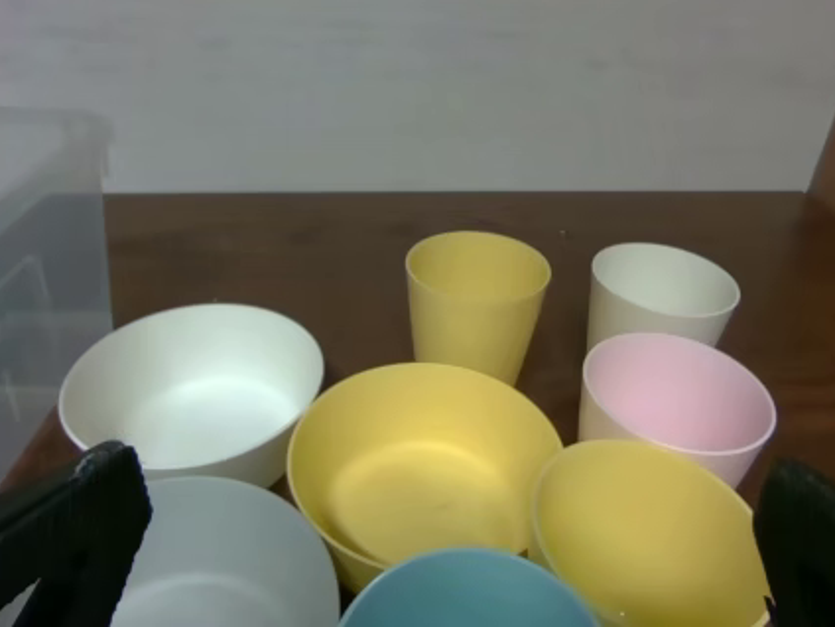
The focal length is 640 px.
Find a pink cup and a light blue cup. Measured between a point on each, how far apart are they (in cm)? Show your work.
Pink cup: pixel (672, 393), depth ~ 30.7 cm
Light blue cup: pixel (461, 586), depth ~ 19.3 cm
Gap in the image plane ~ 11.1 cm
Depth gap = 30.7 - 19.3 = 11.4 cm
Straight-line distance = sqrt(gap in the image plane**2 + depth gap**2) = sqrt(11.1**2 + 11.4**2) = 15.9 cm
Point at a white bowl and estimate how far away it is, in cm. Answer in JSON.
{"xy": [195, 387], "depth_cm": 35.6}
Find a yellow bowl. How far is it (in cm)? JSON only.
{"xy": [422, 442], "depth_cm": 33.4}
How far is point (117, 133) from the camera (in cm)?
56.2
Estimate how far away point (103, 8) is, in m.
0.513
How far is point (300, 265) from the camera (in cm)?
49.5
